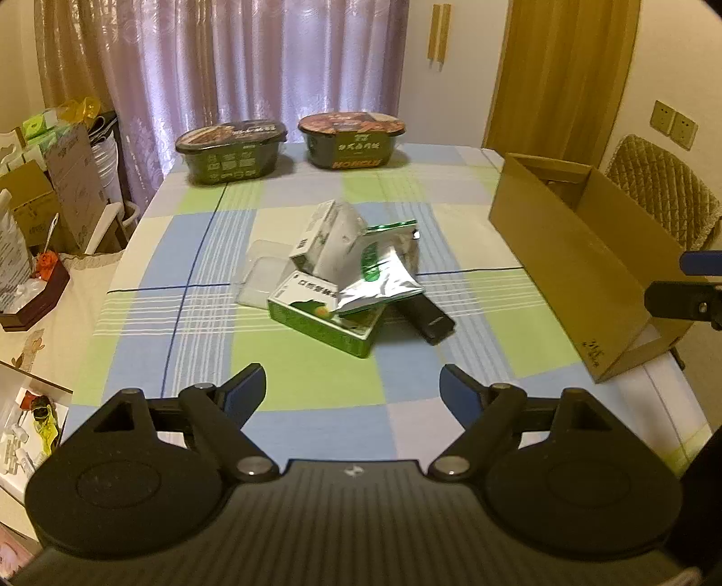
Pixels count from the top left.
The white carton at column 327, row 239 has a depth from the camera of 16.5 inches.
Ranking the spot at column 516, row 329 and the silver foil pouch at column 381, row 281 by depth, the farther comes out as the spot at column 516, row 329.
The green box at column 325, row 318 lies at a distance from the white carton at column 327, row 239 of about 5.0 inches.
